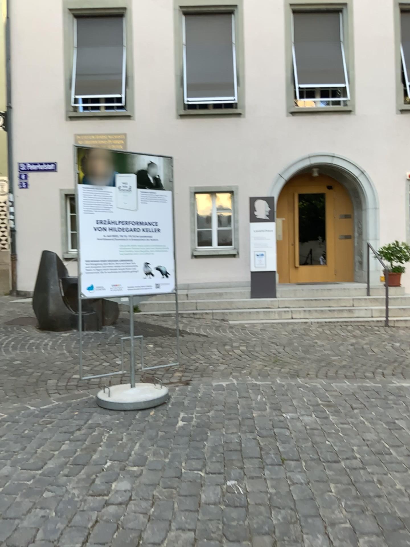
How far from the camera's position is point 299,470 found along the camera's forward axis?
2.71 meters

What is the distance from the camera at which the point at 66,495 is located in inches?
94.5

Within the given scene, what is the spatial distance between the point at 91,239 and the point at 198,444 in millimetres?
1910

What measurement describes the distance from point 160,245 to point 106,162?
2.89ft

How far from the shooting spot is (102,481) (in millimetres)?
2564

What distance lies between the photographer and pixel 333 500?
2.38 metres

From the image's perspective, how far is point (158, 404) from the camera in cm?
395

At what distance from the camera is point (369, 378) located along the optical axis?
16.1 ft

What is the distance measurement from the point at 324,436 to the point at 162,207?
2375mm

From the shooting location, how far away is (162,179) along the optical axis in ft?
13.9

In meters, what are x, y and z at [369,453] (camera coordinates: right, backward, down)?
(1.08, -2.99, 1.22)

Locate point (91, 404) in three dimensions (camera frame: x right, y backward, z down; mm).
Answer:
(-955, -3883, 1160)

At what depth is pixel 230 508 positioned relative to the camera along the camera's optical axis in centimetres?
229

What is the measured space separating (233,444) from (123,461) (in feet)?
2.43

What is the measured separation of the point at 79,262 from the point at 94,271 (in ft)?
0.48

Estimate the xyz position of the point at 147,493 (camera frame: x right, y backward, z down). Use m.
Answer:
(-0.30, -2.43, 1.20)

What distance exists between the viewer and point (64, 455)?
2.89 meters
